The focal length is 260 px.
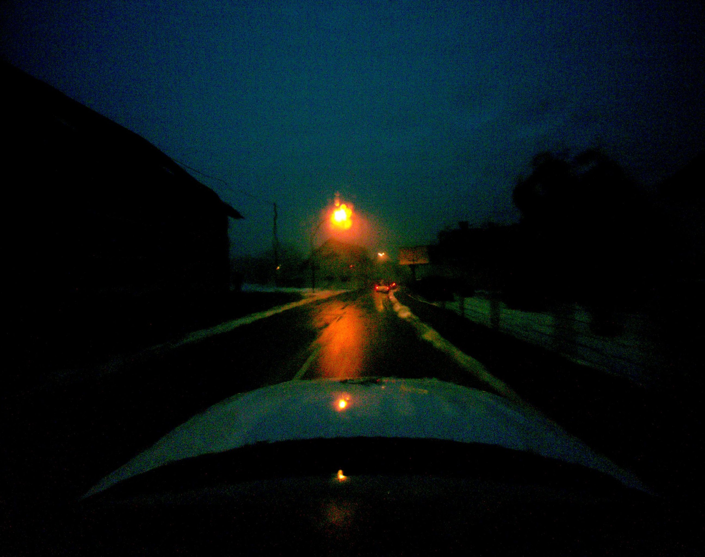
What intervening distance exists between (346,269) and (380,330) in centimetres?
4357

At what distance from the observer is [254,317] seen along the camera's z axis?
10.4 m

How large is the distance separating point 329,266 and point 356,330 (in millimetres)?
44868

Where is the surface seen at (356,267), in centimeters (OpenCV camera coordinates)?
(-8, -175, 5102)

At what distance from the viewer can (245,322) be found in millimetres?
9307

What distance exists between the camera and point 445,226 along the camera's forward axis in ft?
78.9

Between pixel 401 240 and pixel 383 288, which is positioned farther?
pixel 383 288

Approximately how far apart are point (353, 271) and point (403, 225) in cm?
2679

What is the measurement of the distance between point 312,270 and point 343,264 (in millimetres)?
6427

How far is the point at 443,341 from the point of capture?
6.06m

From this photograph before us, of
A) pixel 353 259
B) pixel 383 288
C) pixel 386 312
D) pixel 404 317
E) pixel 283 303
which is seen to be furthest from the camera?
pixel 353 259

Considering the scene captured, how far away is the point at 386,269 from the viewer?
25528 mm

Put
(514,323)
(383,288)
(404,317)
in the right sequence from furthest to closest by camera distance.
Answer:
(383,288)
(404,317)
(514,323)

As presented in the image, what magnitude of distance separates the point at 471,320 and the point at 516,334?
8.10 feet

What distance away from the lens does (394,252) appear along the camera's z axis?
25.4m

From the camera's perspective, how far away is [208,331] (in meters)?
7.61

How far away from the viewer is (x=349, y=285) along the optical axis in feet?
168

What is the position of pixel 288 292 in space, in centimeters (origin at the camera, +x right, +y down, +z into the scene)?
(-676, 147, 2581)

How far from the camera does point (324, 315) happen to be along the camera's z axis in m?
11.1

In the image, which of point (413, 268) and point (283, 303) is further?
point (413, 268)

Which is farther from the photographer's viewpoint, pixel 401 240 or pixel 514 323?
pixel 401 240

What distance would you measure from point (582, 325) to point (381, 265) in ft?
63.3

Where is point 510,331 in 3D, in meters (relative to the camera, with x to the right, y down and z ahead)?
(3.82, 1.34, 6.55)
